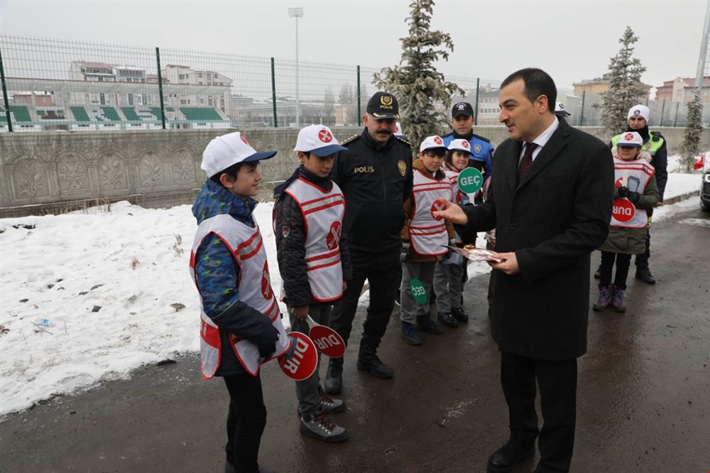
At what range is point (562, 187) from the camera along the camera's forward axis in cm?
250

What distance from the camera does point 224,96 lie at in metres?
11.3

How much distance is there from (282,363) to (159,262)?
13.9 feet

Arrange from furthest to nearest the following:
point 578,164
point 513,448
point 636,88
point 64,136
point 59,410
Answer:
1. point 636,88
2. point 64,136
3. point 59,410
4. point 513,448
5. point 578,164

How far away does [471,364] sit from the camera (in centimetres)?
449

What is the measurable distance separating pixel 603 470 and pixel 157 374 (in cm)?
347

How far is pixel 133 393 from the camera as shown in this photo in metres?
3.91

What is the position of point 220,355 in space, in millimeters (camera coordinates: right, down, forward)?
(-695, 616, 2521)

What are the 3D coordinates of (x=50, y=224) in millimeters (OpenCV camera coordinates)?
(-4809, -190, 7695)

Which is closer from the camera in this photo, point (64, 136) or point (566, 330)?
point (566, 330)

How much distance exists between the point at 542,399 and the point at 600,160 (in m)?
1.38

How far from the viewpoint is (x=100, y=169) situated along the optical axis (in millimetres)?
9445

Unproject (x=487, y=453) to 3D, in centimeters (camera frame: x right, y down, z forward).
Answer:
(89, 145, 326)

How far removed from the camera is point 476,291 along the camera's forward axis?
638cm

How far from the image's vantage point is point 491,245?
5355 mm

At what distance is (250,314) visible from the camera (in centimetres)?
244

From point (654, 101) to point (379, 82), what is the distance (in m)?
29.5

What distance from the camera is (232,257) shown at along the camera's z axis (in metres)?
2.43

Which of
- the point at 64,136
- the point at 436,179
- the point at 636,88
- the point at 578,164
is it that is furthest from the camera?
the point at 636,88

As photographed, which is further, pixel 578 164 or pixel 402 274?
pixel 402 274

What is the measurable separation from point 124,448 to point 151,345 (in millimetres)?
1453

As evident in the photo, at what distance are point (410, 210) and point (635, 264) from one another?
4.18m

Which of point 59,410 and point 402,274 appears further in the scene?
point 402,274
